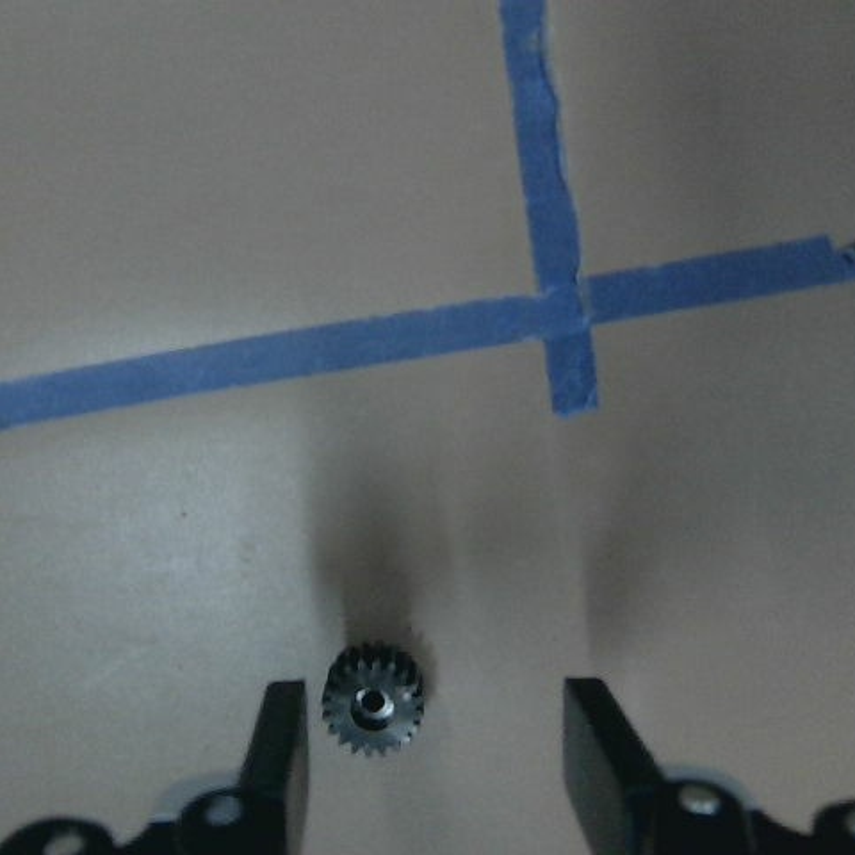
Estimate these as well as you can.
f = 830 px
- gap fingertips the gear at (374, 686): 2 cm
